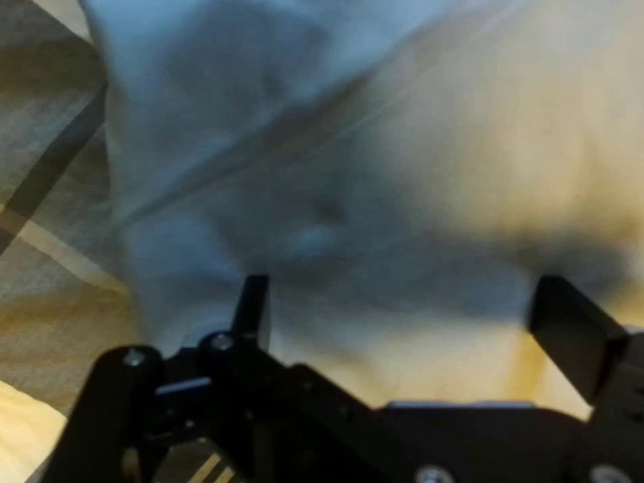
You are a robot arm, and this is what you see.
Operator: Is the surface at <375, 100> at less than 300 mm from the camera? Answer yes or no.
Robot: yes
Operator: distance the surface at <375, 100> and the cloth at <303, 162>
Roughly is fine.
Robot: about 28 mm
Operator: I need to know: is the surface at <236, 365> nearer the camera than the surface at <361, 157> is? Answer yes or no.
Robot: yes
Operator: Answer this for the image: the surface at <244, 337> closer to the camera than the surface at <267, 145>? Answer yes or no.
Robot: yes
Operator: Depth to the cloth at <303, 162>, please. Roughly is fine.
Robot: about 151 mm
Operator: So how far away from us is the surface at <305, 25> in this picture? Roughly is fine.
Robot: about 138 mm
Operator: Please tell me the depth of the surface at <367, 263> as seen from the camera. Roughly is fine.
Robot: about 160 mm
